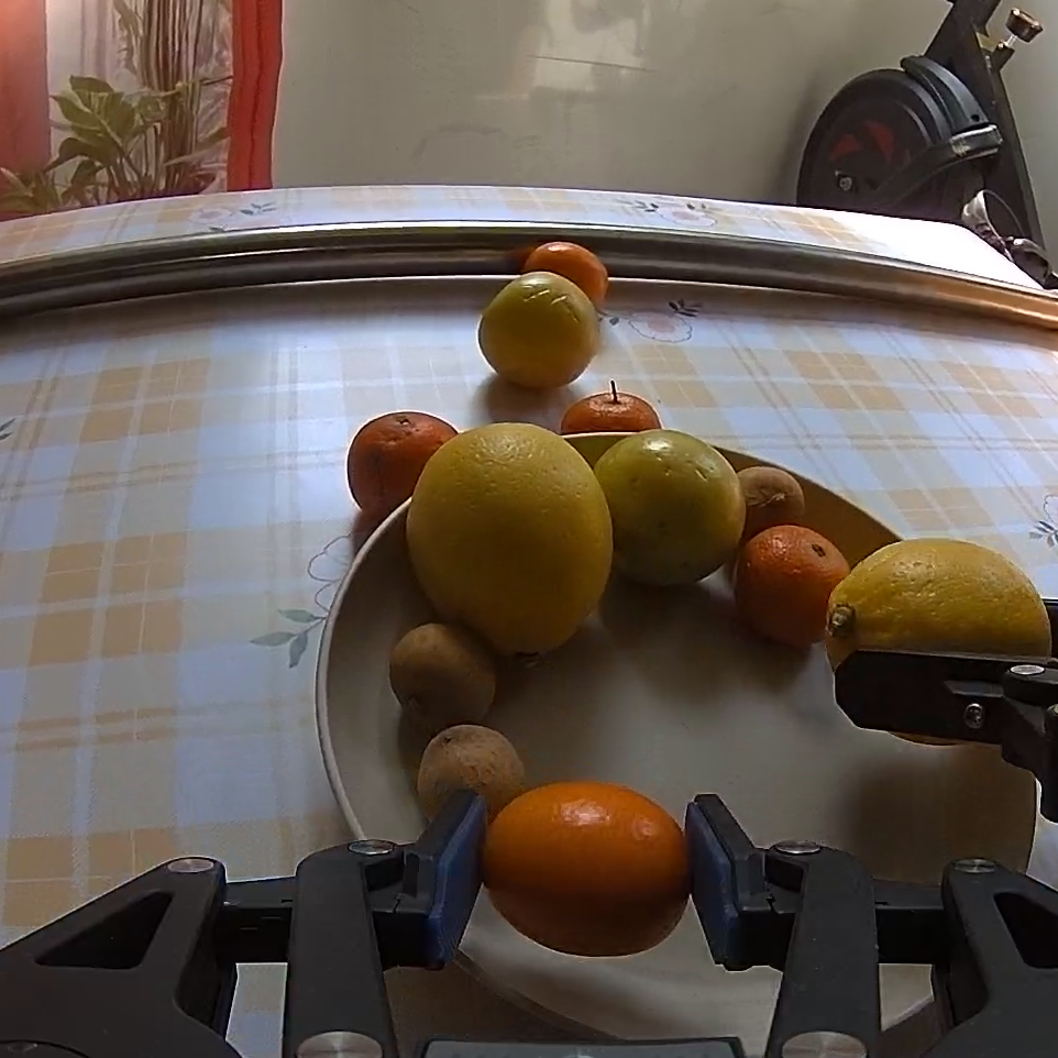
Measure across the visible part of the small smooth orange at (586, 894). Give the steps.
Real size ~ 3.0 cm
Edges: (586, 781), (586, 956)
Size in the image = 956 - 781 = 175 px
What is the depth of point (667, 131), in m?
1.375
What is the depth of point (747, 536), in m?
0.255
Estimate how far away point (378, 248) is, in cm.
34.7
